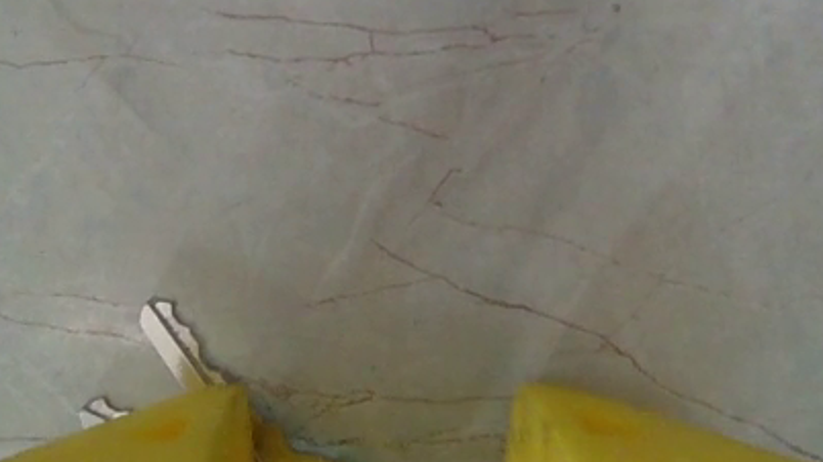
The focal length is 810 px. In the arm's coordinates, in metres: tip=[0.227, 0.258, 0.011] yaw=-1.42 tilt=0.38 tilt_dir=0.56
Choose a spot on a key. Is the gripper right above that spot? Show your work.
Key: at (179, 346)
Going straight down, the gripper lands at: (385, 416)
Error right in the image: about -0.026 m
Error up in the image: about 0.007 m
Image right, in the arm's axes = (cos(yaw), sin(yaw)) = (cos(-1.42), sin(-1.42)) = (0.150, -0.989)
Image up, in the arm's axes = (-sin(yaw), cos(yaw)) = (0.989, 0.150)
Move = error right * image right + error up * image up = -0.026 * (0.150, -0.989) + 0.007 * (0.989, 0.150) = (0.003, 0.027) m
Goal = tip + move = (0.227, 0.258) + (0.003, 0.027) = (0.230, 0.285) m
Length of the move = sqrt(0.003^2 + 0.027^2) = 0.027 m
Lined up (within 0.02 m)? 0.027 >= 0.02, so no
